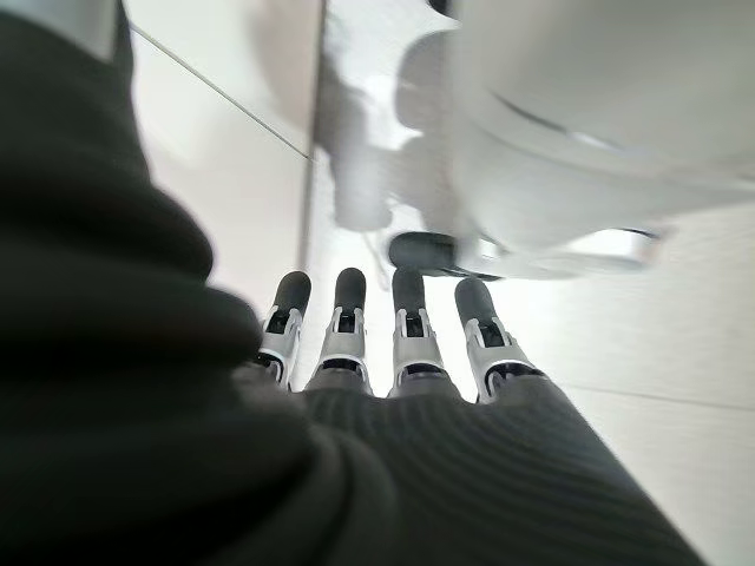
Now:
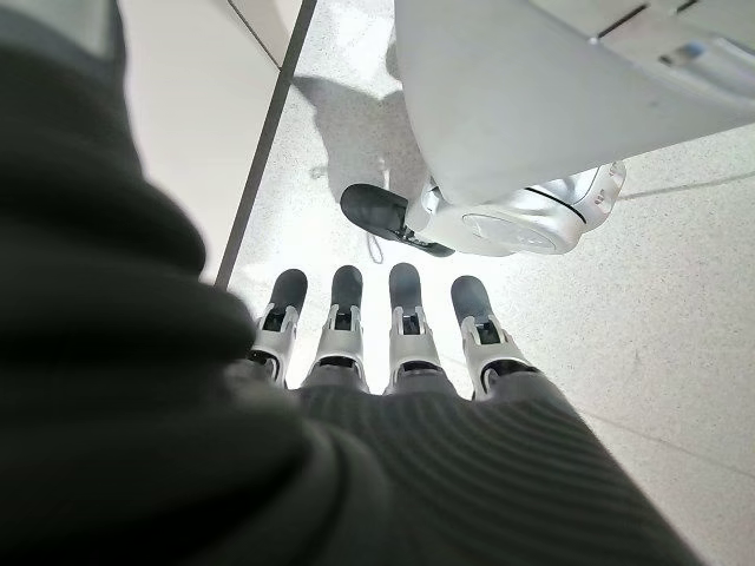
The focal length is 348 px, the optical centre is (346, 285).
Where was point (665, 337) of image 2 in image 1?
out of view
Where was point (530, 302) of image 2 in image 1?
[623, 305]
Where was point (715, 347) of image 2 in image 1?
out of view
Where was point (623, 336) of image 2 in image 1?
[737, 314]
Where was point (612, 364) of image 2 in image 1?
[735, 347]
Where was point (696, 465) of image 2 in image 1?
out of view
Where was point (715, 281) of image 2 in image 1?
out of view
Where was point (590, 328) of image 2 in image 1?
[698, 315]
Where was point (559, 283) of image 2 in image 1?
[648, 278]
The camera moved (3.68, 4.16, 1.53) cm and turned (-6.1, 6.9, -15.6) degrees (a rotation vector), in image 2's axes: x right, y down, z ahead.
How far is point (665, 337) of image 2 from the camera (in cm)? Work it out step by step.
Same point in image 1: out of view, so can't triangulate
Depth ≈ 45.5 cm
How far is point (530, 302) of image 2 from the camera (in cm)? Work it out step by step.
Same point in image 1: (623, 305)
Lens distortion: small
Corrected for the turn = (623, 305) rotated by (6.1, -6.9, 15.6) degrees = (549, 330)
Parallax in y = 330 - 302 = 28 px
Pixels from centre = 330 - 285 = 45 px
Depth = (focal length × move down - pixels from centre × move ahead) / parallax = (348 × 4.16 - 45 × 1.53) / 28 = (1447.68 - 68.85) / 28 = 1378.83 / 28 = 49.2 cm
